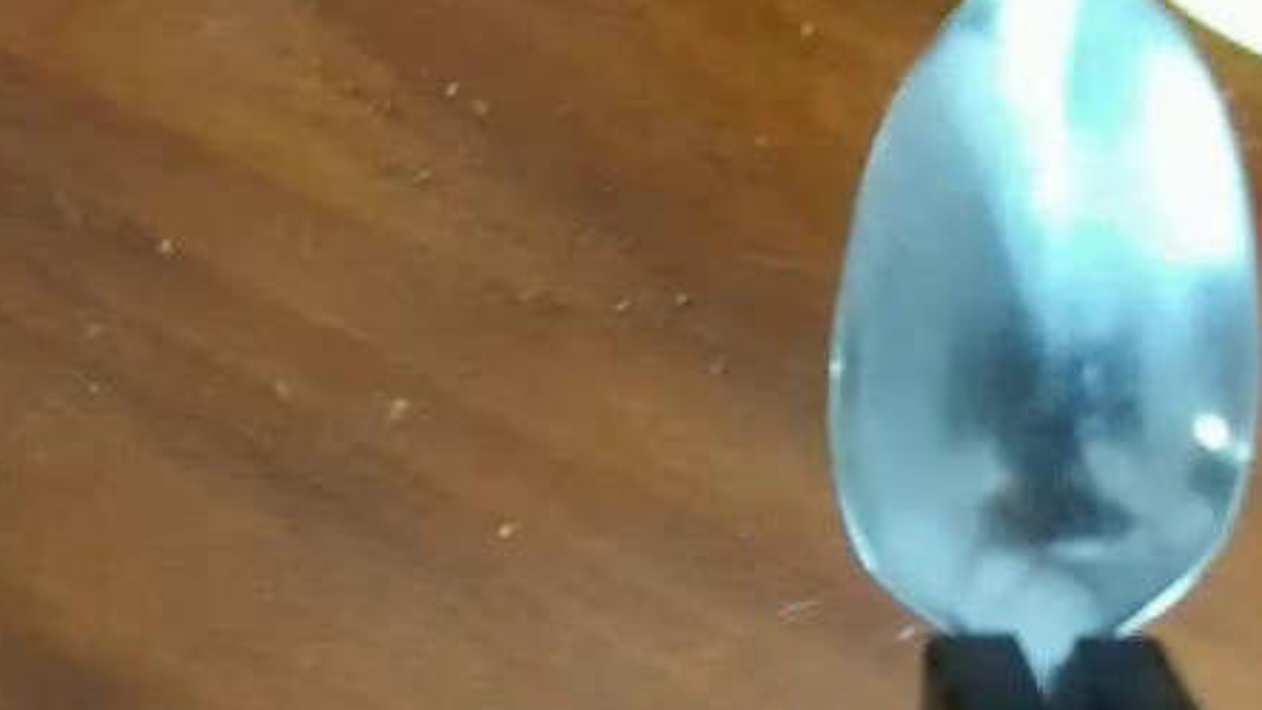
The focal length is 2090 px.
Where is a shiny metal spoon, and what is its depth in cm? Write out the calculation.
Location: (1052, 306)
Edge pixels: (838, 304), (1259, 330)
Size in pixels = √((1259 − 838)² + (330 − 304)²) = 422 px
Physical size ≈ 3.3 cm
Distance from the camera = focal length × physical size / size in pixels = 2090 × 3.3 / 422 = 16.3 cm
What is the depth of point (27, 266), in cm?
33.8
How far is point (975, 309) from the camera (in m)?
0.165
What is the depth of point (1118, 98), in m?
0.160
